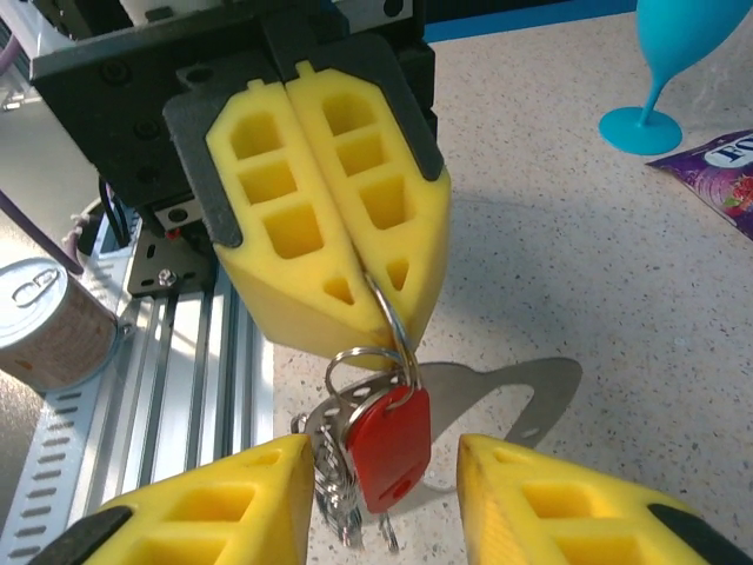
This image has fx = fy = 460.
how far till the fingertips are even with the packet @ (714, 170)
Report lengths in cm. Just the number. 31.0
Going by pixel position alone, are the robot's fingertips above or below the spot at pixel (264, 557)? Above.
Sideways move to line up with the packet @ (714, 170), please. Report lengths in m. right by 0.272
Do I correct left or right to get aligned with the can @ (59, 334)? left
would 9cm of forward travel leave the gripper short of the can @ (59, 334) Yes.
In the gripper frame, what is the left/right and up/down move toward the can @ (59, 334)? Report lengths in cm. left by 21.0 and down by 8.7
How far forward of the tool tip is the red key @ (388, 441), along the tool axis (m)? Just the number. 0.006
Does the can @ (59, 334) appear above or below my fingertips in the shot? Above.
